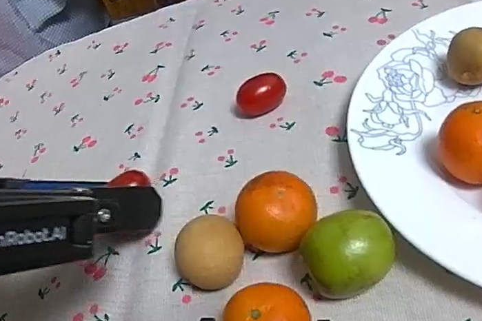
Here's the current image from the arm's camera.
Input: Pulling the green fruit at (347, 253) toward the side edge of the photo it's farthest from: right or left?
[1] right [2] left
Output: 2
Input: A point one quarter of the way from the green fruit at (347, 253) toward the brown fruit at (209, 251) lies on which side of the green fruit at (347, 253), right or left?
[1] right [2] left
Output: 2
